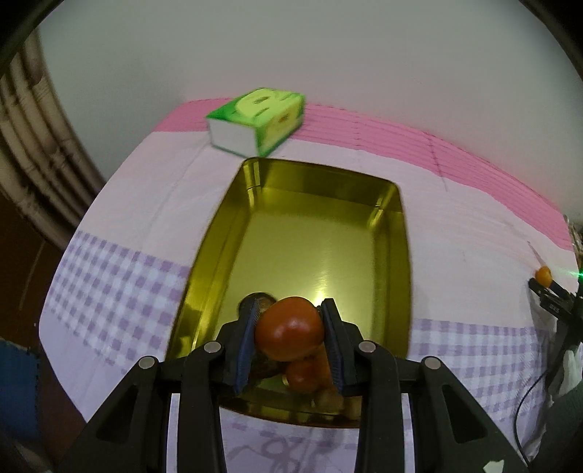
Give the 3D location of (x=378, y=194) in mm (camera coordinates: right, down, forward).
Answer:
(102, -61, 242)

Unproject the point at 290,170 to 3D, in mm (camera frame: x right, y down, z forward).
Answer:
(1, -87, 243)

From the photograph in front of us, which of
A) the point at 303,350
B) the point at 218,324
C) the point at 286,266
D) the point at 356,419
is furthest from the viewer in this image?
the point at 286,266

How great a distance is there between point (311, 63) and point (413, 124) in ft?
0.801

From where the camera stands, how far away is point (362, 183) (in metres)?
0.235

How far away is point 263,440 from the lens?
0.141m

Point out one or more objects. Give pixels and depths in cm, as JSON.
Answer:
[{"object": "gold metal tray", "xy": [392, 226], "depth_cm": 22.6}, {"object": "red tomato", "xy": [289, 333], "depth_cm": 9.4}, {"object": "green tissue box", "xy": [257, 120], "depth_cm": 25.7}]

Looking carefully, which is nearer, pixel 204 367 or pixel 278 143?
pixel 204 367

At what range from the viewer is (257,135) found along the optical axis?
26.6 cm

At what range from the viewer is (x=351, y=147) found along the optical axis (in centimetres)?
32.8

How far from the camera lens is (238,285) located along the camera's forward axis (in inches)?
8.34

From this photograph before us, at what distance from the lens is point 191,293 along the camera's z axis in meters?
0.166

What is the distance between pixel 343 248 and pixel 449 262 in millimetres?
143

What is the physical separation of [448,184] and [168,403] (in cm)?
42.4

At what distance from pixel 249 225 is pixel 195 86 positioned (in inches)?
16.82

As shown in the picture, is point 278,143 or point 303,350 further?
point 278,143

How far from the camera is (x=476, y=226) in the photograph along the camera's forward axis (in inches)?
10.17

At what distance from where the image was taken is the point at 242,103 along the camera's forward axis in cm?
27.8
